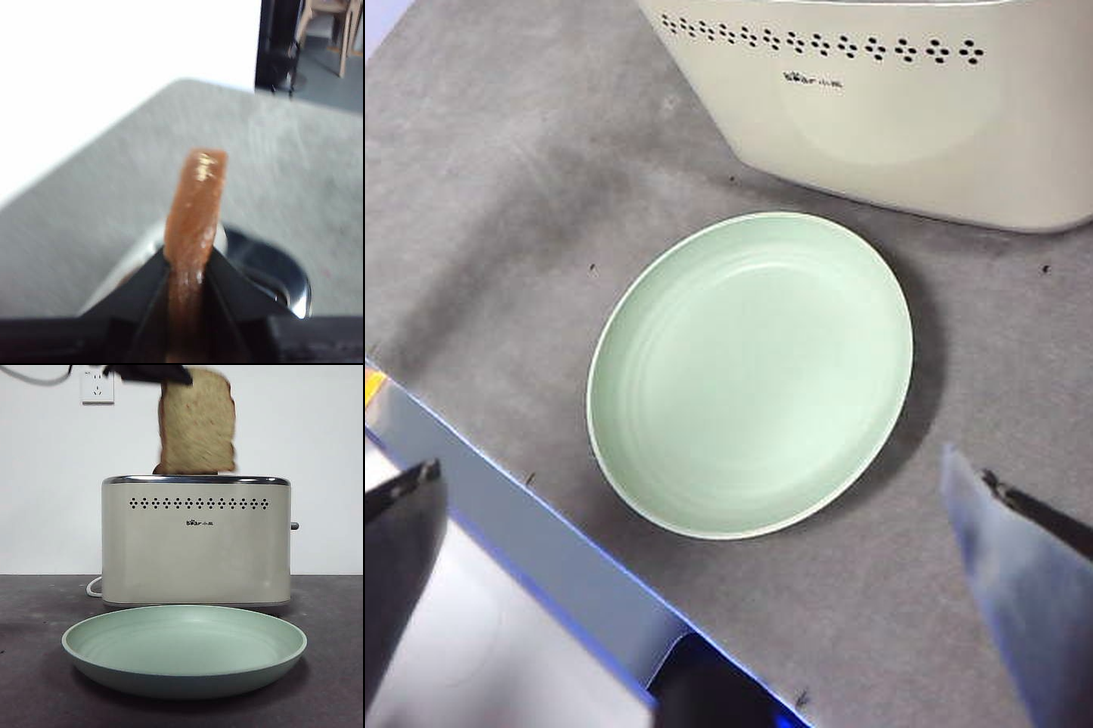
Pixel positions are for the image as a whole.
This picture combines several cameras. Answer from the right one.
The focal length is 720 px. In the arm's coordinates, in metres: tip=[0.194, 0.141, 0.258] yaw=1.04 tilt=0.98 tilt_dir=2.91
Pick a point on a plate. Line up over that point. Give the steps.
Plate: pixel (752, 371)
Spot straight below the gripper: (915, 662)
Gap right in the picture ≈ -0.071 m
Gap up in the picture ≈ 0.159 m
Picture right, in the arm's axes = (cos(yaw), sin(yaw)) = (cos(1.04), sin(1.04)) = (0.506, 0.862)
Picture up, in the arm's axes = (-sin(yaw), cos(yaw)) = (-0.862, 0.506)
Move = gap right × picture right + gap up × picture up = -0.071 × (0.506, 0.862) + 0.159 × (-0.862, 0.506) = (-0.173, 0.019) m
Goal = tip + move = (0.194, 0.141) + (-0.173, 0.019) = (0.021, 0.160) m
Distance to move = √((-0.173)² + 0.019²) = 0.174 m
Lined up to begin with (within 0.02 m)? 0.174 ≥ 0.02, so no
